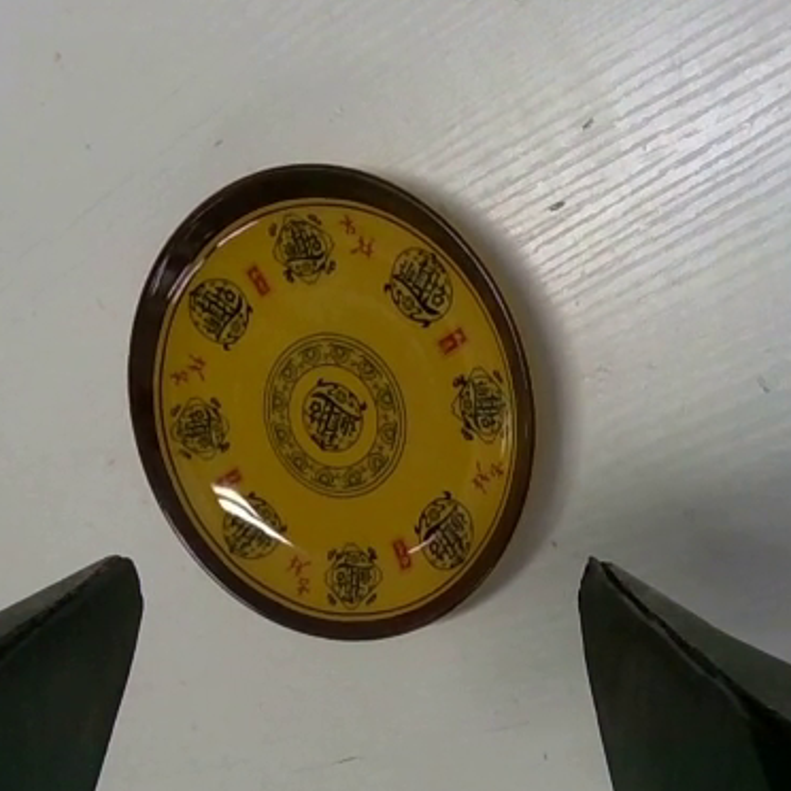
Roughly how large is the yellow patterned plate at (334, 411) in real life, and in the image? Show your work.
Physical span: about 14.8 cm
Edges: (331, 169), (331, 636)
Apparent span = 636 - 169 = 467 px
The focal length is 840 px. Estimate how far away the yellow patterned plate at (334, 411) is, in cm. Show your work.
Distance from the camera = focal length * physical span / apparent span = 840 * 14.8 / 467 = 26.6 cm
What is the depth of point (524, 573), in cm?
26.0
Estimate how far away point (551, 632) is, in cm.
26.1
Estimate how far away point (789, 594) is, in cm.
22.5
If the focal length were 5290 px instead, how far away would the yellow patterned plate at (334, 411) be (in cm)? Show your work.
Distance from the camera = focal length * physical span / apparent span = 5290 * 14.8 / 467 = 167.6 cm
